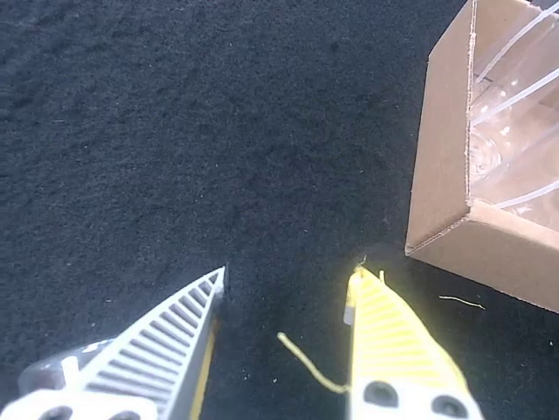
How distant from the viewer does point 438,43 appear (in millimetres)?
244

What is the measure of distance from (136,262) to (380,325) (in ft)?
0.34

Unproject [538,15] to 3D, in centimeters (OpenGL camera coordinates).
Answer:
(15.1, 10.6, -22.2)

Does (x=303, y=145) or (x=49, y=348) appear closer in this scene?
(x=49, y=348)

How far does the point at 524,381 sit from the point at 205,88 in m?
0.21

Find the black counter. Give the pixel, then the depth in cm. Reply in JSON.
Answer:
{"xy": [131, 104], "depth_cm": 19.4}

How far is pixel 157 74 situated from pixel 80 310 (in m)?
0.12

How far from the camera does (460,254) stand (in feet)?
0.58

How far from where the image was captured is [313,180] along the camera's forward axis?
199 mm

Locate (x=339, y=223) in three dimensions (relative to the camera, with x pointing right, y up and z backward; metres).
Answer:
(0.034, -0.009, -0.192)

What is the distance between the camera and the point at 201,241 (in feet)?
0.57

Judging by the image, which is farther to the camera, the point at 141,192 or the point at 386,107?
the point at 386,107

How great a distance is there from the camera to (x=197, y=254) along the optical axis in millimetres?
172

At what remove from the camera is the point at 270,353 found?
16.1 cm

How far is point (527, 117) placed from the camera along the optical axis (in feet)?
0.82

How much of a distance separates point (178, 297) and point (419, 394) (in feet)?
0.19

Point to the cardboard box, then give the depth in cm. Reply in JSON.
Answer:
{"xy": [442, 149], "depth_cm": 18.7}

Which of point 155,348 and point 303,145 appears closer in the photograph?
point 155,348

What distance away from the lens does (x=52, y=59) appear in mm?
194
